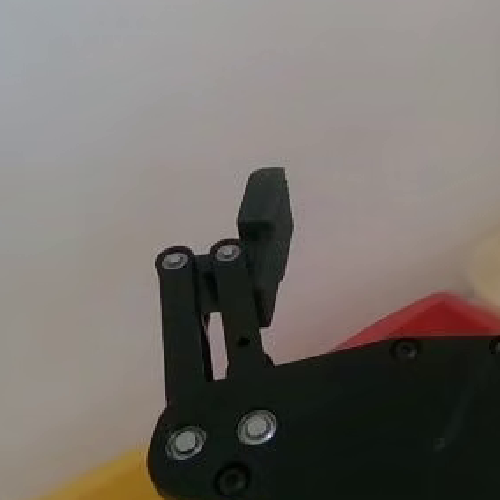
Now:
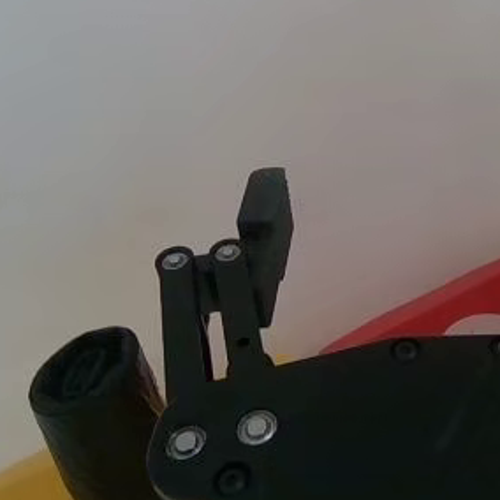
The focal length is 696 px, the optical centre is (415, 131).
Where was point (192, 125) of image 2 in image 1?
[44, 191]
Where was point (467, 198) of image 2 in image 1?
[366, 243]
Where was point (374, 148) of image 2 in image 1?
hidden
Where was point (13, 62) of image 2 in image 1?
out of view
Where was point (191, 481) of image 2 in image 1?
on the gripper
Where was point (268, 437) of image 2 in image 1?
on the gripper
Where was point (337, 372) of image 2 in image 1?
on the gripper
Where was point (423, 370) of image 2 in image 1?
on the gripper
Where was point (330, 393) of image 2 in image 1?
on the gripper
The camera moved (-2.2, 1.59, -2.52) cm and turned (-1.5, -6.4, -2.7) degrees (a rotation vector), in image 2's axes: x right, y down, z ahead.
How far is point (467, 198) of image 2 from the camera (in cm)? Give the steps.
Match in image 1: (366, 243)
Lens distortion: small
Without the rotation = (366, 243) rotated by (1.5, 6.4, 2.7) degrees = (439, 224)
Shift in x = 439 - 467 = -28 px
Pixels from centre = 439 - 415 = 24 px
Depth = (focal length × move right - pixels from centre × move ahead) / shift = (696 × (-2.2) - 24 × (-2.52)) / (-28) = (-1531.2 - (-60.48)) / (-28) = -1470.72 / (-28) = 52.5 cm
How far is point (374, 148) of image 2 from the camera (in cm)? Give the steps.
Match in image 1: hidden, so can't triangulate
Depth by eye ≈ 46.5 cm
